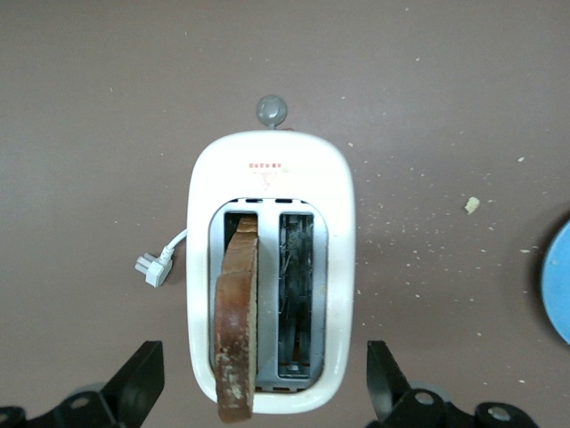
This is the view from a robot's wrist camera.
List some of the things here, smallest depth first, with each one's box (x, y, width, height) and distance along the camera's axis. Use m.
- bread slice: [214, 216, 44, 207]; 0.188 m
- white toaster: [186, 130, 169, 284]; 0.251 m
- bread crumb: [464, 197, 16, 18]; 0.401 m

